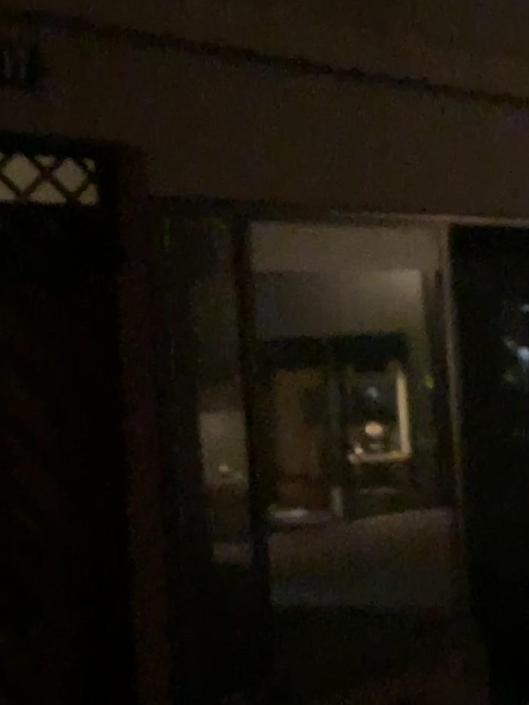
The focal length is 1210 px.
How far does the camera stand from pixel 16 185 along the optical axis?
416 centimetres

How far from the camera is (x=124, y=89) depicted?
4154 mm

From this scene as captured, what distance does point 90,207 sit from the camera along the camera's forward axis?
432cm

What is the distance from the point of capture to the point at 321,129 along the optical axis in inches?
190

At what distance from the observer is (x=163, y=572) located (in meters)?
4.24

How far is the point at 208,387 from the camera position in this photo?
439cm

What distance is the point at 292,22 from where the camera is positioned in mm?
4710

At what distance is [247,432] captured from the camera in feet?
14.9
